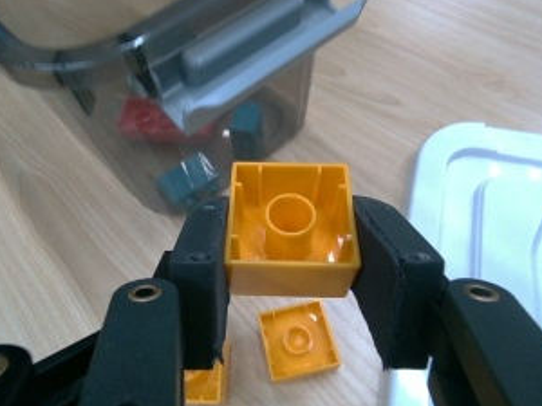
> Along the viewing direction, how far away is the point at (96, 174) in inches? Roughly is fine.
10
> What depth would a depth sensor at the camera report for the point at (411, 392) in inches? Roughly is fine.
7
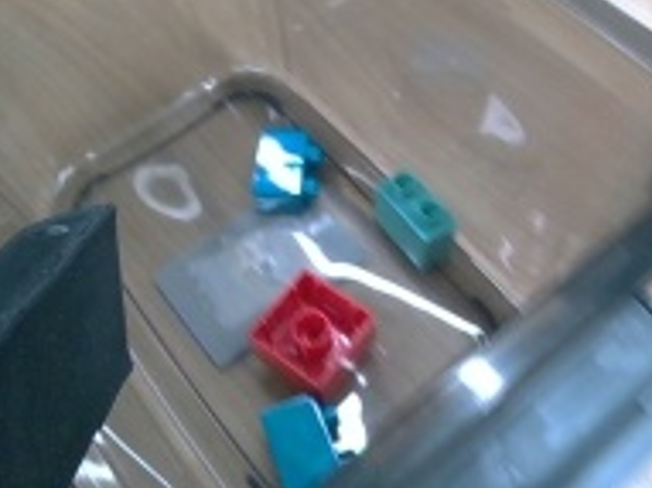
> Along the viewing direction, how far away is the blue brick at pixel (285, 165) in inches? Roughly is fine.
12
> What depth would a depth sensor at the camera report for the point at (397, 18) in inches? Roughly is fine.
10
